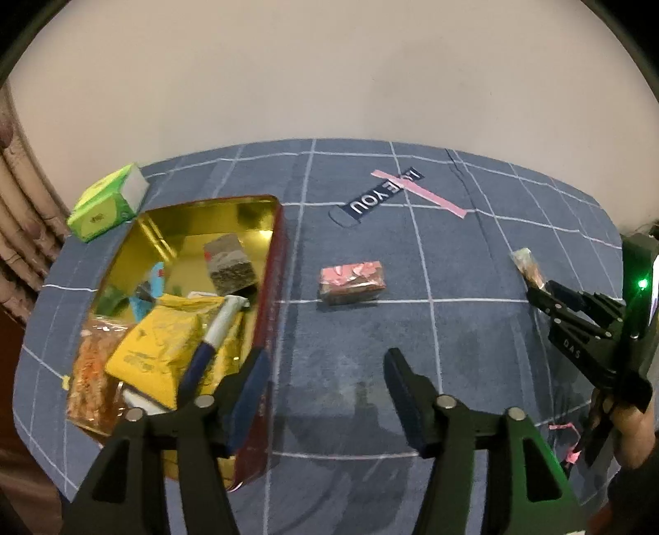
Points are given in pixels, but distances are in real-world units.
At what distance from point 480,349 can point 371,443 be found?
0.118m

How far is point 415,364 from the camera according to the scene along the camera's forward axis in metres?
0.179

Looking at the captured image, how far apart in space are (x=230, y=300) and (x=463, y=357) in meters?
0.194

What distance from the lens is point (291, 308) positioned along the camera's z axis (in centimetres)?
21.0

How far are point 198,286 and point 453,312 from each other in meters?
0.237

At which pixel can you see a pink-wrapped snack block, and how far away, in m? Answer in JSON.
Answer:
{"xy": [352, 282], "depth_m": 0.186}

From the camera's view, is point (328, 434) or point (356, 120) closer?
point (328, 434)

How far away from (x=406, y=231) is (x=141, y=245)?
0.970 feet

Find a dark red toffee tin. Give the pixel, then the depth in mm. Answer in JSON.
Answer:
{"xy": [270, 288], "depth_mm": 177}

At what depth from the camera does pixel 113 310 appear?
0.189 metres

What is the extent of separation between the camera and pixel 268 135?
0.372m

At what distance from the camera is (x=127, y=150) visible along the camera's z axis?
1.192 feet

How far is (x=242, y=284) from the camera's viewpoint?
200 millimetres

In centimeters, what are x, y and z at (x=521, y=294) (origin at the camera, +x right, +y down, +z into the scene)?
(20.5, 1.0, 20.5)

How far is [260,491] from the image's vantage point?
12.9 centimetres

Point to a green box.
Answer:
(107, 202)

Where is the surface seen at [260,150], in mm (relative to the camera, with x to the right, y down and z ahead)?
(-107, -218, 363)

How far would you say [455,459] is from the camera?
0.047 meters

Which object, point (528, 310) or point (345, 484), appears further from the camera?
point (528, 310)

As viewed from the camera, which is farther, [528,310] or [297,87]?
[297,87]
